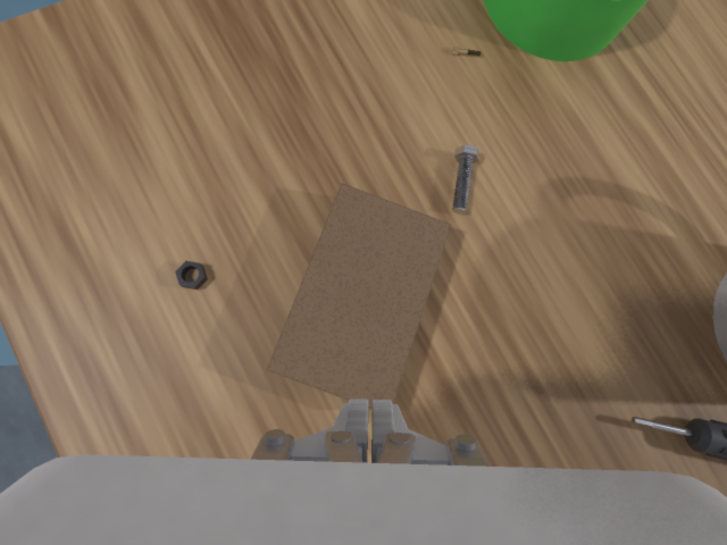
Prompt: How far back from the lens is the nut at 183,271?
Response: ~0.223 m.

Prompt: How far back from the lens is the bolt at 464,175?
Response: ~0.245 m.

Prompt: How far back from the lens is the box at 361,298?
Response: ~0.212 m.

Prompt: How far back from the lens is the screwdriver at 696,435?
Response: ~0.225 m.

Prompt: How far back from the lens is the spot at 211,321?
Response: ~0.224 m.

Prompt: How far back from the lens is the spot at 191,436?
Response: ~0.212 m.

